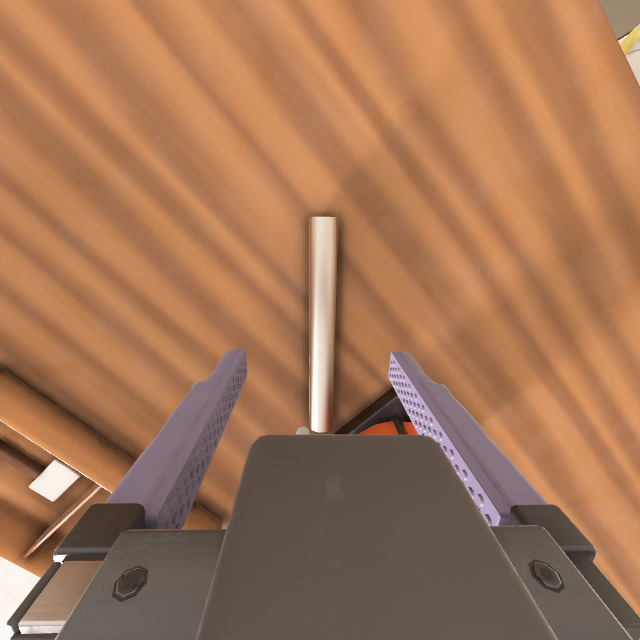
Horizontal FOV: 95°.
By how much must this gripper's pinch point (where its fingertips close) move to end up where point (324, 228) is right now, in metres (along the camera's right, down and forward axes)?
(0.004, -0.086, 0.029)

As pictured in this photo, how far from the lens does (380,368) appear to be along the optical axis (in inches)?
9.82

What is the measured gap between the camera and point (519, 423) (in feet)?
0.887

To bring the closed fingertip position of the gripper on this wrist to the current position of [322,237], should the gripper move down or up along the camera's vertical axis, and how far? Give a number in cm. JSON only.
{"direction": "up", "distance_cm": 8.1}

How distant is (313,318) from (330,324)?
13 millimetres

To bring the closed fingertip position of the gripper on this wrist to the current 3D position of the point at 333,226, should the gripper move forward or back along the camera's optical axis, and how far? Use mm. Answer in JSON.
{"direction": "forward", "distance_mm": 31}

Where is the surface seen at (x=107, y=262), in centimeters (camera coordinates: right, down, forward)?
(-15.8, -4.3, 21.7)

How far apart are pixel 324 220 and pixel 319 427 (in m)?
0.163

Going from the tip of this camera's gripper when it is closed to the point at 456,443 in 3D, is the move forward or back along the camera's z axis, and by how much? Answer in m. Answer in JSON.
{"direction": "back", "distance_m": 0.073}

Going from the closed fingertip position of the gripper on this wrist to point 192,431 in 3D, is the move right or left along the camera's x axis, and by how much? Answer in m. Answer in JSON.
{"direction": "left", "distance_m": 0.041}

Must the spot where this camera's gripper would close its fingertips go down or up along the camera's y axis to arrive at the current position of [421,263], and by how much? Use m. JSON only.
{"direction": "up", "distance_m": 0.068}

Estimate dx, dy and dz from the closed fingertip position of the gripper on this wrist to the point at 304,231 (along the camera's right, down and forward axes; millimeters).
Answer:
(-11, -90, 48)

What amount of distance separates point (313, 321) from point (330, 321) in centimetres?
1.3

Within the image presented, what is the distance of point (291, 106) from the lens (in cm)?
19.1

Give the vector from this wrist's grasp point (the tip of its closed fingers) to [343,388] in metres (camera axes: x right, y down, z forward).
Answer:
(0.021, 0.035, 0.087)

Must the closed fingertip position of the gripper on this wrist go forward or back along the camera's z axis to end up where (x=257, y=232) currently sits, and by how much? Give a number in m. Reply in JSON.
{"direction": "forward", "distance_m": 0.047}

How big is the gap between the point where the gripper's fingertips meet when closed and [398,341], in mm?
101

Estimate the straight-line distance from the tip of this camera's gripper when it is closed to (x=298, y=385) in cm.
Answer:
9.3

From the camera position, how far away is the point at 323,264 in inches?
7.98

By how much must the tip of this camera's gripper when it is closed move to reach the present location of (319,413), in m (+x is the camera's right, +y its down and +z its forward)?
(0.000, 0.052, 0.071)
